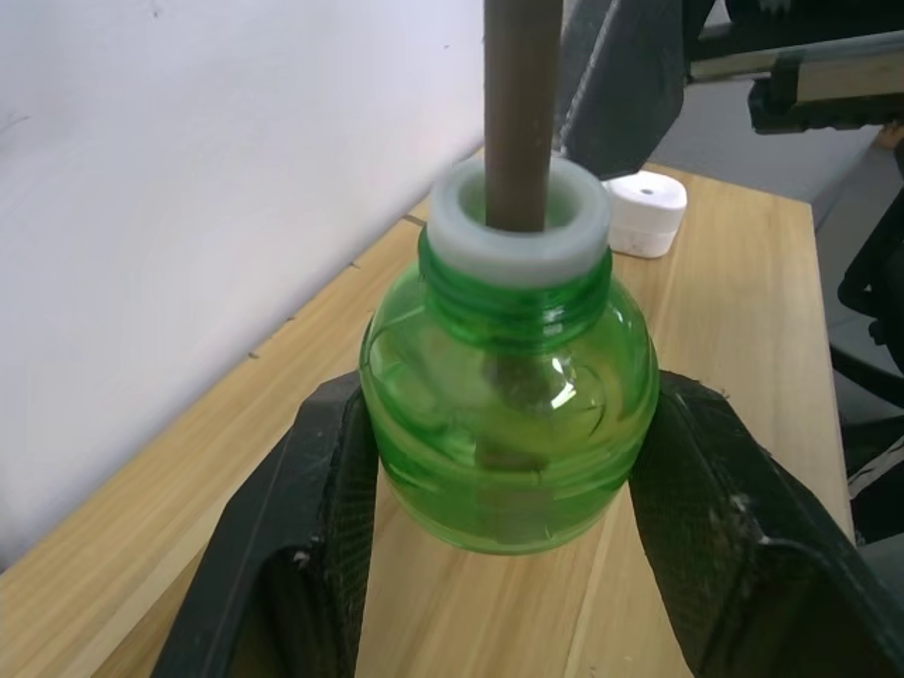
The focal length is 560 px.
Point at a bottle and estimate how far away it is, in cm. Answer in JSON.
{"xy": [509, 410], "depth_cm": 6.8}
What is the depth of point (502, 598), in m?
0.209
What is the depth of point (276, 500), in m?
0.063
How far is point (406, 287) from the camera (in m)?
0.074
